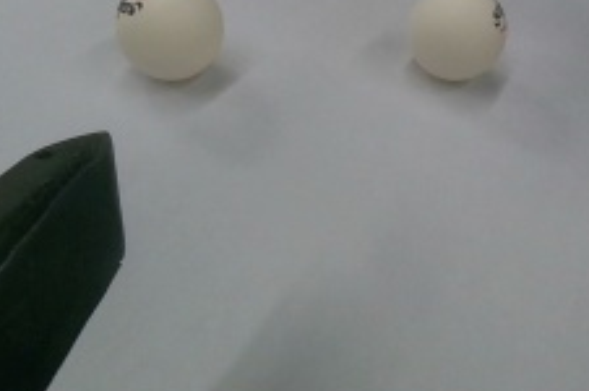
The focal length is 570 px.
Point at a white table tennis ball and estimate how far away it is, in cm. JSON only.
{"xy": [457, 19], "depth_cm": 21.5}
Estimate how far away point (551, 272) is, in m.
0.172
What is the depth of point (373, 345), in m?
0.148
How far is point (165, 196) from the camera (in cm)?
17.9
